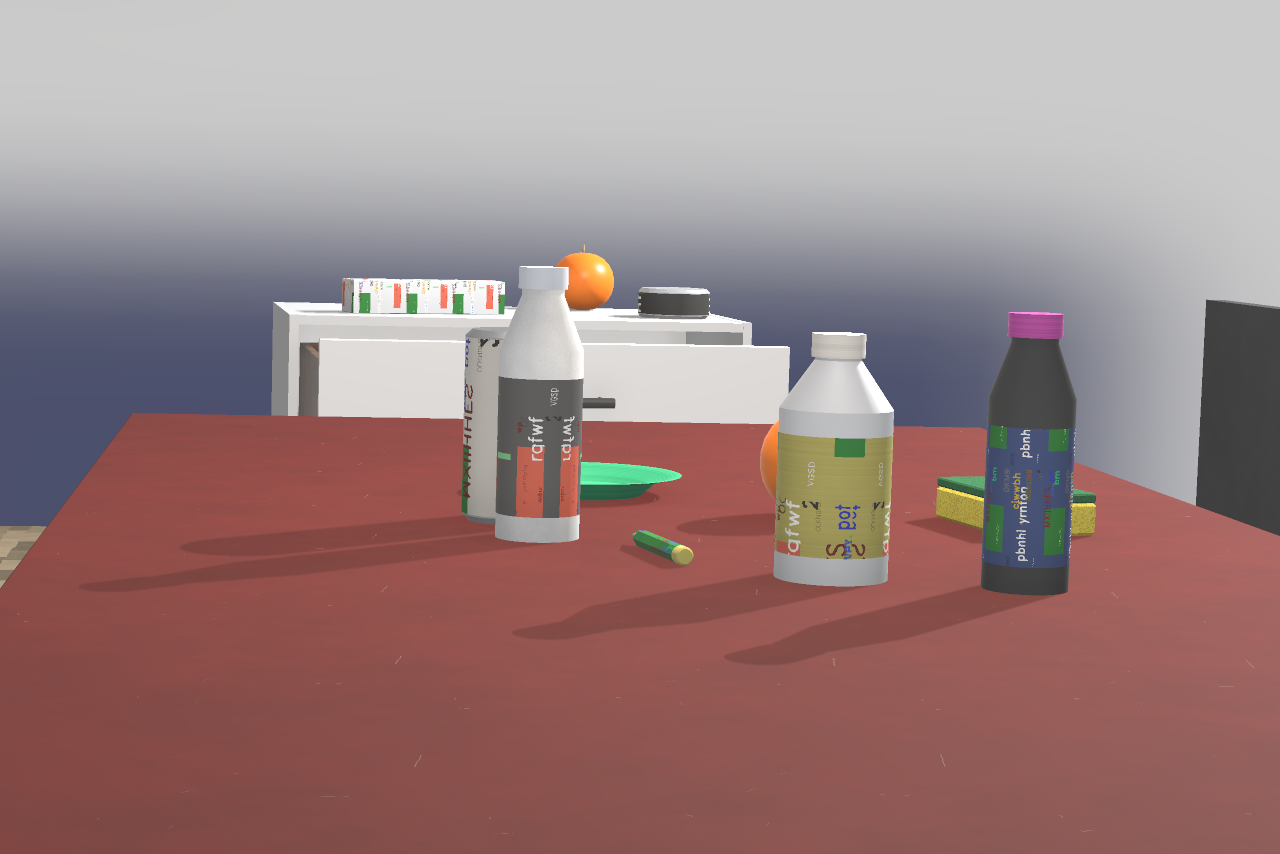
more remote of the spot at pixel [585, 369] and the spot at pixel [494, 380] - The spot at pixel [585, 369]
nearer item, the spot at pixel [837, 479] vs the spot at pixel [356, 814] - The spot at pixel [356, 814]
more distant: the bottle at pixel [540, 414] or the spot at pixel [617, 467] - The spot at pixel [617, 467]
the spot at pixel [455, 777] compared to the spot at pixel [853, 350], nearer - The spot at pixel [455, 777]
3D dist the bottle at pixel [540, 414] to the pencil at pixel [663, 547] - 0.12 m
